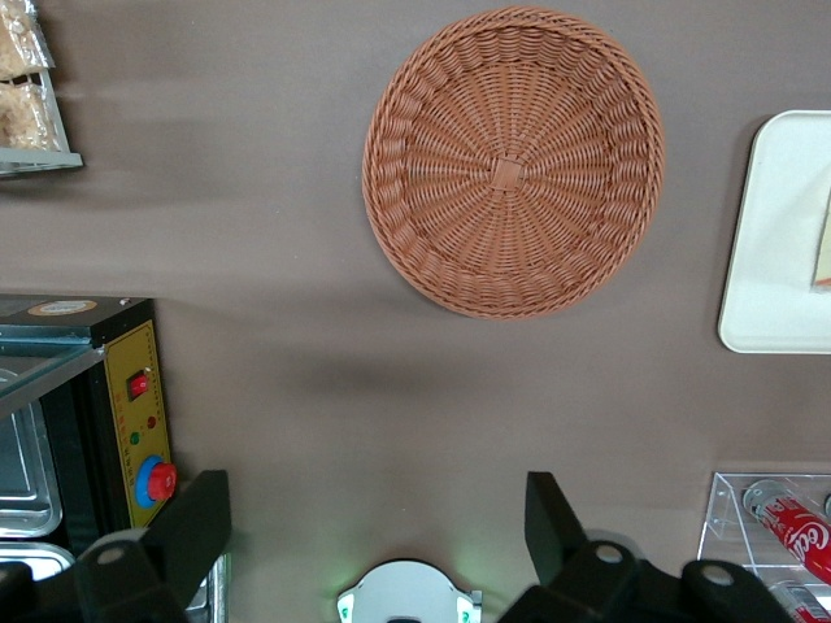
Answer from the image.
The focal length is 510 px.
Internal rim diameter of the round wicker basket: 0.28 m
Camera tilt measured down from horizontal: 74°
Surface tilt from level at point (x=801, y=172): 0°
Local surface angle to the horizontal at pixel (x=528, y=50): 60°
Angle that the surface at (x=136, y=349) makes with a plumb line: 2°
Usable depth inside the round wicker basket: 0.05 m
